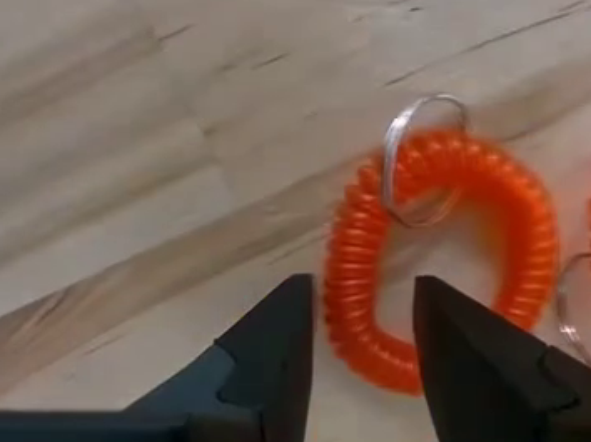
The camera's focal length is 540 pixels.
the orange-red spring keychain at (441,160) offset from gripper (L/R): 1.2 centimeters to the right
